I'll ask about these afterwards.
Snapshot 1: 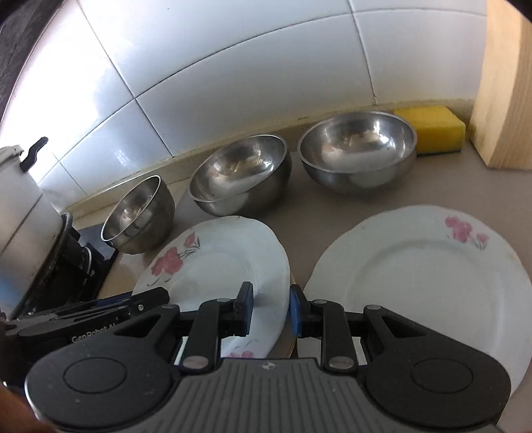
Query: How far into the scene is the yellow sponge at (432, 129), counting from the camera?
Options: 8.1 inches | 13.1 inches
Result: 8.1 inches
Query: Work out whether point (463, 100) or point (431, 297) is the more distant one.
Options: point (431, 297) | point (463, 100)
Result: point (463, 100)
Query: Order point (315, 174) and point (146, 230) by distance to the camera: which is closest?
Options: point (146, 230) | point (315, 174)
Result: point (315, 174)
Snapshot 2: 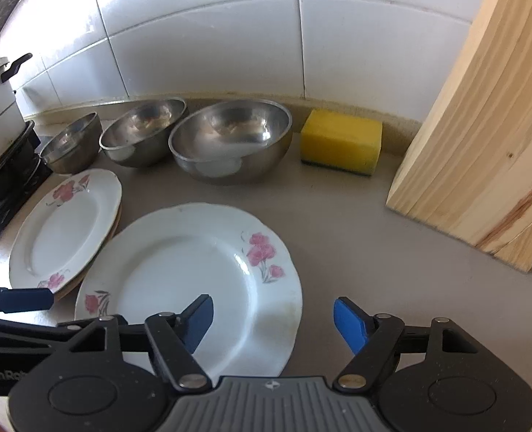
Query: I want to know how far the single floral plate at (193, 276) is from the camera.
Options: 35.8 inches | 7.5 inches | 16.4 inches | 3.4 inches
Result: 7.5 inches
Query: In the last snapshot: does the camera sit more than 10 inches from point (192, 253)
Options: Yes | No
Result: No
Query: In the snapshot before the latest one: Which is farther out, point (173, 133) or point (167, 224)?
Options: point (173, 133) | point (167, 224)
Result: point (173, 133)
